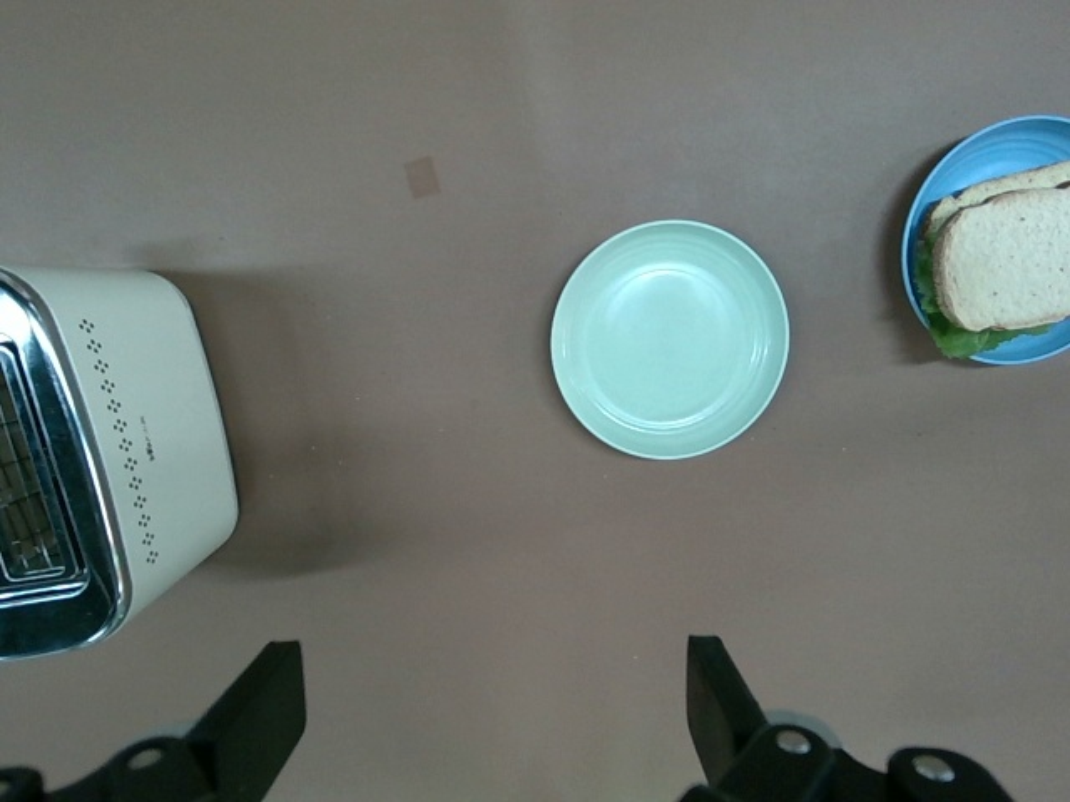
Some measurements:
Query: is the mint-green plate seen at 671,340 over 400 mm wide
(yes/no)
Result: no
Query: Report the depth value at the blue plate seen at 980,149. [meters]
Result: 0.527 m
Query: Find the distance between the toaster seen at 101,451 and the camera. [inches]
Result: 15.7 in
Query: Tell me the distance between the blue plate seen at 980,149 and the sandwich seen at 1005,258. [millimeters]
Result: 106 mm
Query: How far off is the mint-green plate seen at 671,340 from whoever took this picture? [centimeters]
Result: 55.3 cm
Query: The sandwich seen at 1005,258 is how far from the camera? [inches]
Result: 19.2 in
